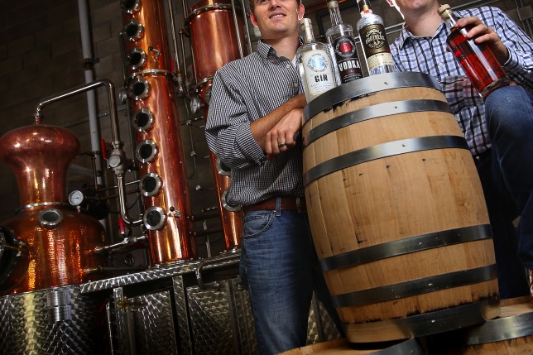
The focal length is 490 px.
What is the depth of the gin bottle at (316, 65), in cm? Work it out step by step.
Edges: (303, 18), (322, 94)
Physical span ≈ 21.5 cm
Span in the image = √((322 - 303)² + (94 - 18)²) = 78 px
Depth = focal length × physical span / span in the image = 490 × 21.5 / 78 = 135.1 cm
